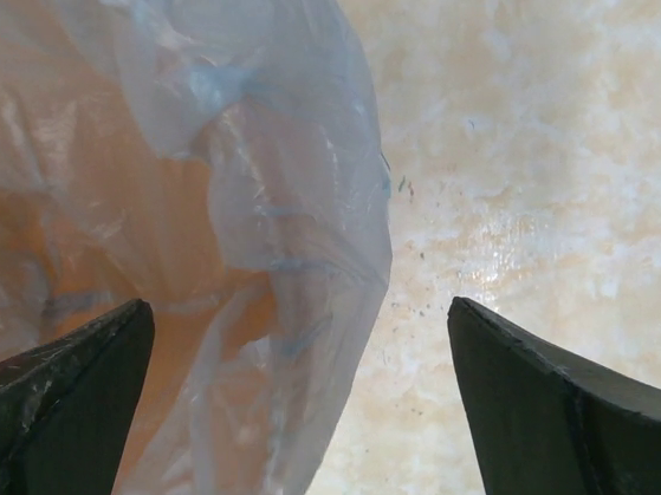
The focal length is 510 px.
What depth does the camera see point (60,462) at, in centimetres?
about 9.3 centimetres
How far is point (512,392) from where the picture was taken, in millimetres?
about 106 millimetres
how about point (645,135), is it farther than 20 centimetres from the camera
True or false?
true
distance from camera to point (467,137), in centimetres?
about 36.6 centimetres
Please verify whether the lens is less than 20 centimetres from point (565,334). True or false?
false
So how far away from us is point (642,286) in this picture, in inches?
about 14.4 inches
